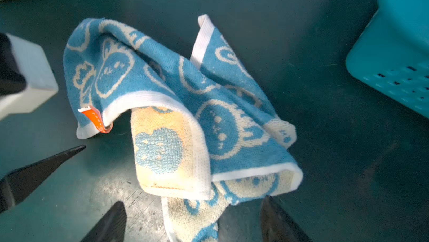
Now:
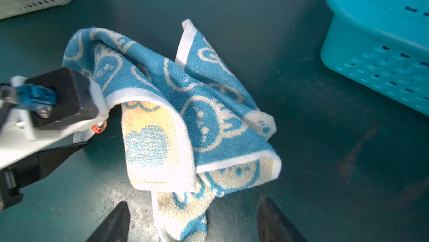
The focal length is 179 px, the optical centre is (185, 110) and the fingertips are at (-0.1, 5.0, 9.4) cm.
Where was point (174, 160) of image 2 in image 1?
[189, 167]
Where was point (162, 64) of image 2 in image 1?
[177, 63]
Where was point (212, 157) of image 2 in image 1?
[229, 166]
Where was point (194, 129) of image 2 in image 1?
[210, 134]
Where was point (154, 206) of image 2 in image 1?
[164, 210]
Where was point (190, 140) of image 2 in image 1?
[207, 147]
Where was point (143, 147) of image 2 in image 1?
[154, 150]
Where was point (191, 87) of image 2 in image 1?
[208, 89]
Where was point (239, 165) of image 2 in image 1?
[258, 175]
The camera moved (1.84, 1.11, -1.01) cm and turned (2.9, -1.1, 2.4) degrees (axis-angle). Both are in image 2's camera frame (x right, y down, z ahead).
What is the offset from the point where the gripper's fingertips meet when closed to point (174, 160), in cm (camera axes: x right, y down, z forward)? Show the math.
Same point in image 1: (189, 167)
Lens distortion: small
With the camera's turn undone = (189, 167) rotated by (-2.9, 1.1, -2.4) degrees = (195, 177)
Shift in x = 195 − 174 = 21 px
Pixels from centre = 195 − 185 = 10 px
Depth = (focal length × move right − pixels from centre × move ahead) ÷ shift = (179 × 1.84 − 10 × (-1.01)) ÷ 21 = (329.36 − (-10.1)) ÷ 21 = 339.46 ÷ 21 = 16.2 cm
Right of the camera ≈ -0.9 cm
Down from the camera ≈ 4.2 cm
Offset = (right, down, depth) − fingertips = (-0.9, 4.2, 16.2) − (-0.1, 5.0, 9.4) = (-0.8, -0.8, 6.8) cm
Would closing now pinch that exact spot? no
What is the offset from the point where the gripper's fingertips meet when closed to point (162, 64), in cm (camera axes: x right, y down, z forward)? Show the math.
Same point in image 1: (177, 63)
Lens distortion: small
With the camera's turn undone = (177, 63) rotated by (-2.9, 1.1, -2.4) degrees = (179, 73)
Shift in x = 179 − 162 = 17 px
Pixels from centre = 179 − 185 = -6 px
Depth = (focal length × move right − pixels from centre × move ahead) ÷ shift = (179 × 1.84 − (-6) × (-1.01)) ÷ 17 = (329.36 − 6.06) ÷ 17 = 323.3 ÷ 17 = 19.0 cm
Right of the camera ≈ -2.4 cm
Down from the camera ≈ -4.6 cm
Offset = (right, down, depth) − fingertips = (-2.4, -4.6, 19.0) − (-0.1, 5.0, 9.4) = (-2.3, -9.6, 9.6) cm
Would closing now pinch that exact spot? no
